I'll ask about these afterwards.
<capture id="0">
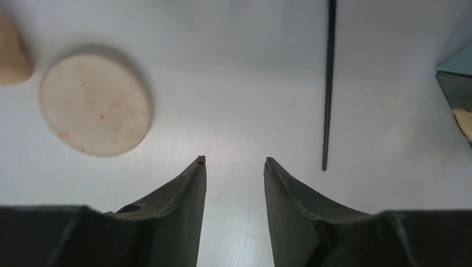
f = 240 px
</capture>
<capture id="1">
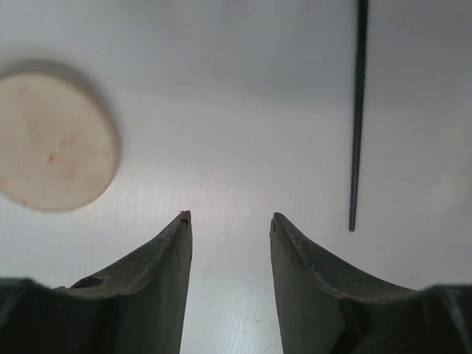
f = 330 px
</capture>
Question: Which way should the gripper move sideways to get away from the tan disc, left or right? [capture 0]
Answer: right

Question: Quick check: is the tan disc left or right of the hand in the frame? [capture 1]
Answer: left

